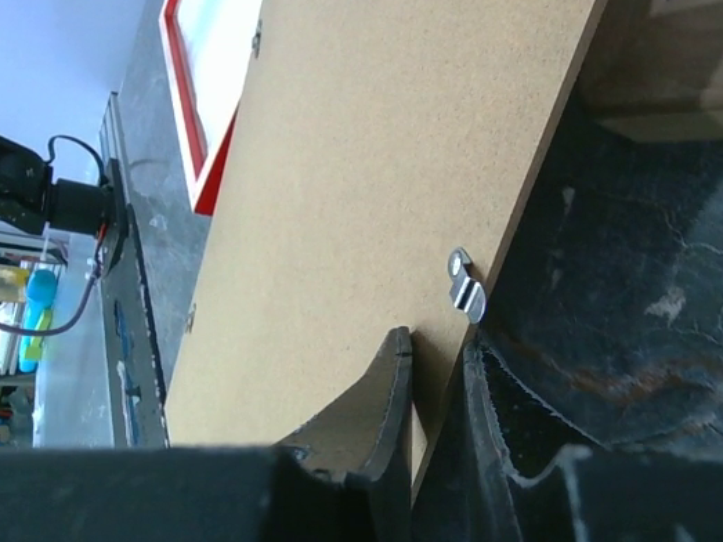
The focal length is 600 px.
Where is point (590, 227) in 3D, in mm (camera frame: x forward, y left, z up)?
(165, -67, 13)

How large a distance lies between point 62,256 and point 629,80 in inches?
44.46

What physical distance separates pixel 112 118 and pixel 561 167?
2.988ft

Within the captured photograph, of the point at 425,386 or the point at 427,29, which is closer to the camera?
the point at 425,386

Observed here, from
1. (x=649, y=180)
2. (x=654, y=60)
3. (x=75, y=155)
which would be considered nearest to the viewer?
(x=654, y=60)

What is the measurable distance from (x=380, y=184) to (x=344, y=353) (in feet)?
0.185

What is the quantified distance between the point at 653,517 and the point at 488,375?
0.252 feet

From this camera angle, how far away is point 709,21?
11.7 centimetres

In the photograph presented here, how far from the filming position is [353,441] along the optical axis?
7.9 centimetres

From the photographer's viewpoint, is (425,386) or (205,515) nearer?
(205,515)

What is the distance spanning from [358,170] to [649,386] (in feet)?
0.381

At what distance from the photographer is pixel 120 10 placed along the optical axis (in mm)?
938

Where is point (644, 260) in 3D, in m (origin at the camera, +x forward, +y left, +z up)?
(0.149, -0.075, 0.003)

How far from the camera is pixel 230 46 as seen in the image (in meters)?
0.489

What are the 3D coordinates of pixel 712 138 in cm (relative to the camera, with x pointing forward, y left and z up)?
(13.5, -8.6, 3.2)

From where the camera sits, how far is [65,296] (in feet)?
3.439

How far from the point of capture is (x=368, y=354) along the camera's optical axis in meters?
0.182

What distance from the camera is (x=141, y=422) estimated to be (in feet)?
1.766

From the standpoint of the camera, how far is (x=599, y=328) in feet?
0.518

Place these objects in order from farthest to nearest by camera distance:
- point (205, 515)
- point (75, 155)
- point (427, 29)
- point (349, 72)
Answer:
point (75, 155) > point (349, 72) > point (427, 29) > point (205, 515)

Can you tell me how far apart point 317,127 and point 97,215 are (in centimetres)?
60.0

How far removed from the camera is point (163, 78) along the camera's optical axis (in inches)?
27.77
